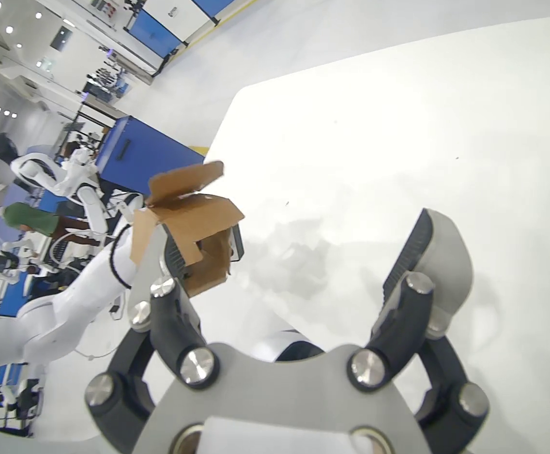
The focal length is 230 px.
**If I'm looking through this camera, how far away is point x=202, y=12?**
~374.7 cm.

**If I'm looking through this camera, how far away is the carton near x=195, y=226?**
~22.6 cm.

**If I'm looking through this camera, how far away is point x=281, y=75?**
~195.5 cm.

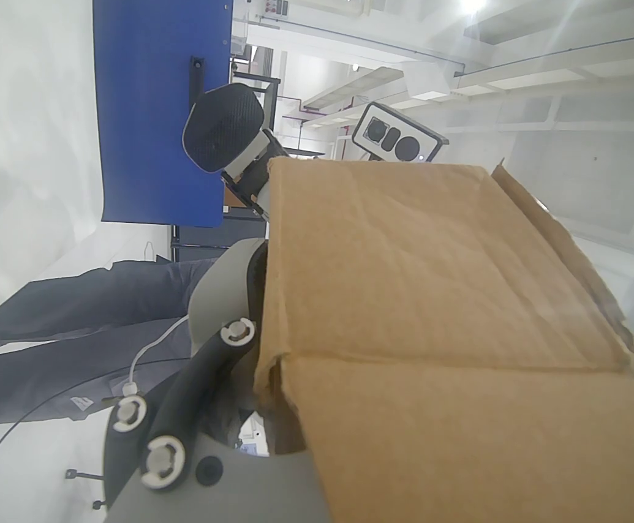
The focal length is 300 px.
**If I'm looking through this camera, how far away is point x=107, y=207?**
~46.0 cm.

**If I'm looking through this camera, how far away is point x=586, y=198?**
~395.8 cm.

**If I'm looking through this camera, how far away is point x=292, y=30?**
~441.4 cm.

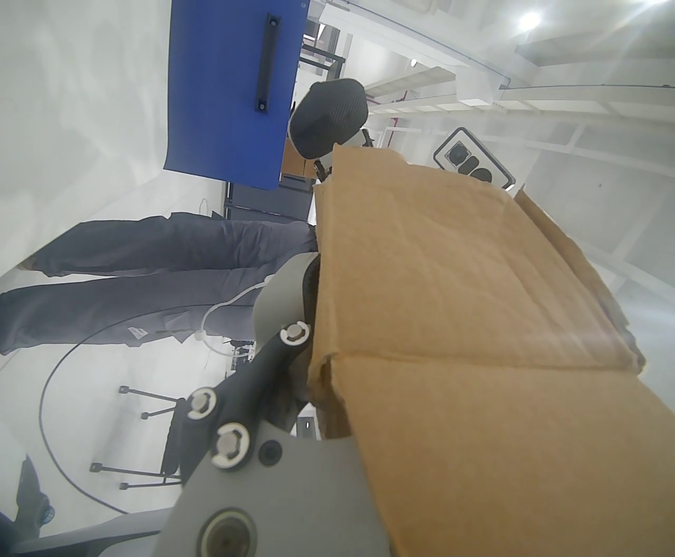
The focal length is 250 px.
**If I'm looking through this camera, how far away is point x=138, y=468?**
~190.5 cm.

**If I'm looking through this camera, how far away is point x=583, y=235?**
~343.9 cm.

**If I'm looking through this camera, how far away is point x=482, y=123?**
~459.7 cm.

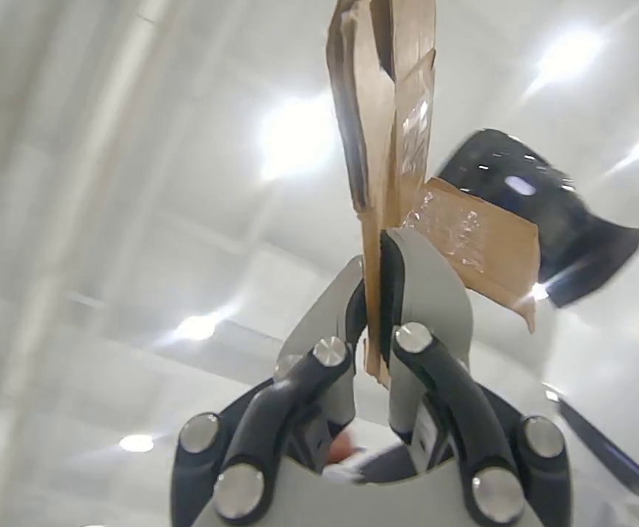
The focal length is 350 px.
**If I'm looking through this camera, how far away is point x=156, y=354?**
~482.3 cm.

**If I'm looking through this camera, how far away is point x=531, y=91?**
~389.9 cm.

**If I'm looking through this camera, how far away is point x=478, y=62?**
~377.5 cm.

